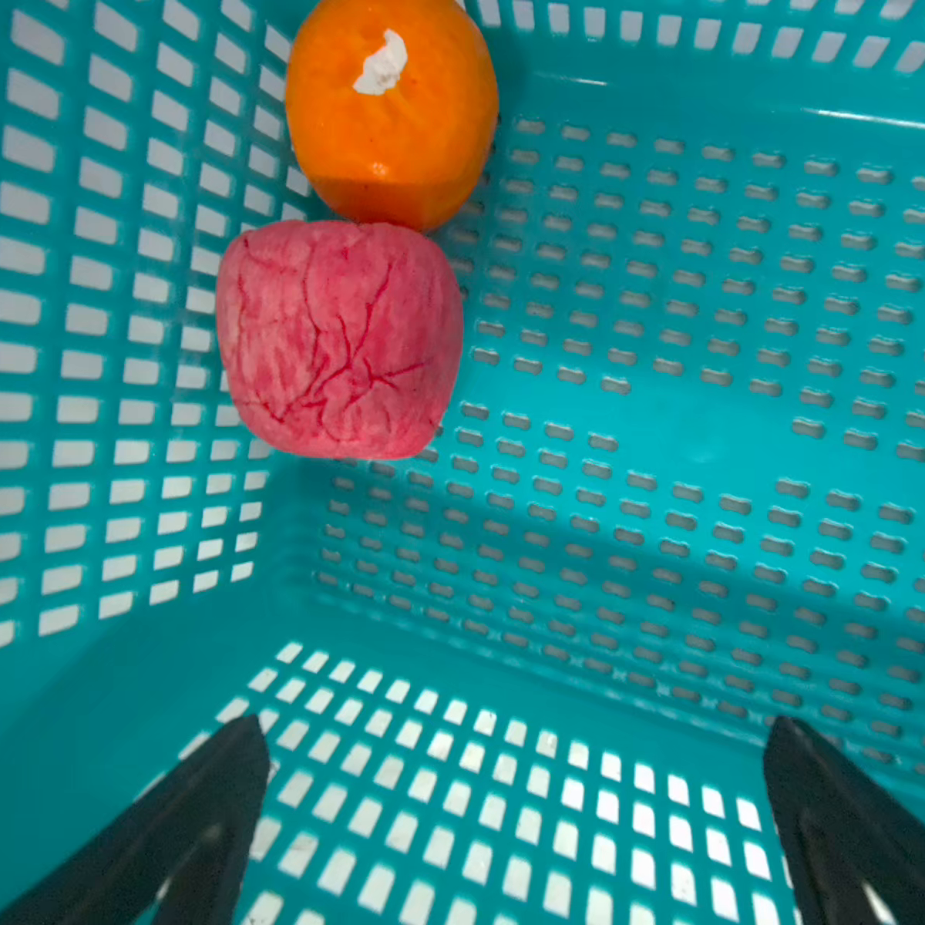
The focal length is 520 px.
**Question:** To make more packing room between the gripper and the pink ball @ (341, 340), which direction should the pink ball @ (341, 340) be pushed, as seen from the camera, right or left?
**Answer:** Left

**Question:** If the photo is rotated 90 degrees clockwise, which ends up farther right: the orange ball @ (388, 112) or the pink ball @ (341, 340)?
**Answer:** The orange ball

